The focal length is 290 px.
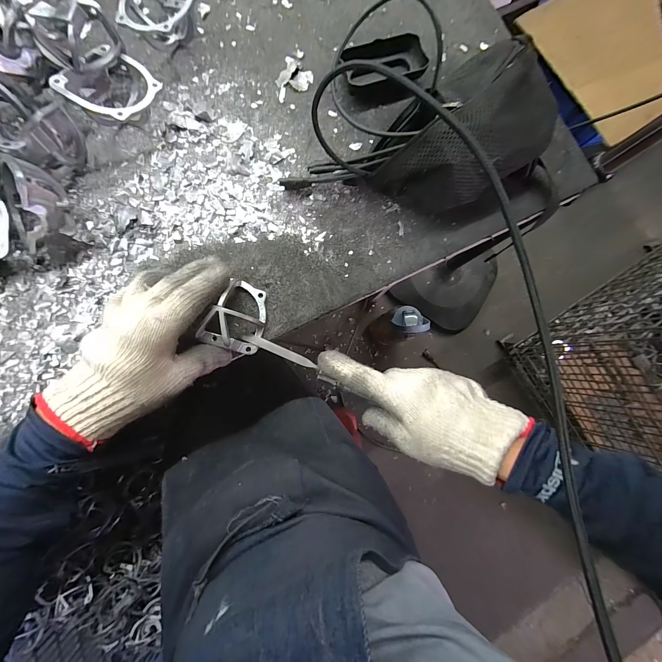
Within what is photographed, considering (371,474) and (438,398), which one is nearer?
(438,398)

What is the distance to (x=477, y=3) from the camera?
0.422m

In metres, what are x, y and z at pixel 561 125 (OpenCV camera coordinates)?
(0.317, -0.282, 0.404)

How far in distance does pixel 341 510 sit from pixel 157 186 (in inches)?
17.66

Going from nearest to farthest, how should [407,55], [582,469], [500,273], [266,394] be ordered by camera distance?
1. [582,469]
2. [407,55]
3. [266,394]
4. [500,273]

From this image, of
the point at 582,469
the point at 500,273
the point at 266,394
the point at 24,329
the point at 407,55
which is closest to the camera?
the point at 582,469

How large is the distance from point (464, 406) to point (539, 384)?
104.8cm

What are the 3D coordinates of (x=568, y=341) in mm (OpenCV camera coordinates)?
(814, 36, 1005)

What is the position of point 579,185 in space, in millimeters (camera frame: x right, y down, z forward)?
(335, -197, 397)

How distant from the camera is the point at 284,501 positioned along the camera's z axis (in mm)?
330

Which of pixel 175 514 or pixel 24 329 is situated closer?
pixel 24 329

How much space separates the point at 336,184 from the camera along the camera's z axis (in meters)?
0.366

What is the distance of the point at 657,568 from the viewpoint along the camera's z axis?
0.705ft

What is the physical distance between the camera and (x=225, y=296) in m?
0.298

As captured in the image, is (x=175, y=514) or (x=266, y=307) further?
(x=175, y=514)

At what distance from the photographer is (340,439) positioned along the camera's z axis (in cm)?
45.3

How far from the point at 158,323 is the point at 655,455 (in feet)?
4.254

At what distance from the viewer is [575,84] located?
1036 millimetres

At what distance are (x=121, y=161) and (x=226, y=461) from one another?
1.334 feet

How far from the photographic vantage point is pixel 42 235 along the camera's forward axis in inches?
11.45

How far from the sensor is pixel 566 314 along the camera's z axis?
1209 millimetres

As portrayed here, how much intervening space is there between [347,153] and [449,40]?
0.231m

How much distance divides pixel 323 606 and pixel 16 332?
39.6 centimetres
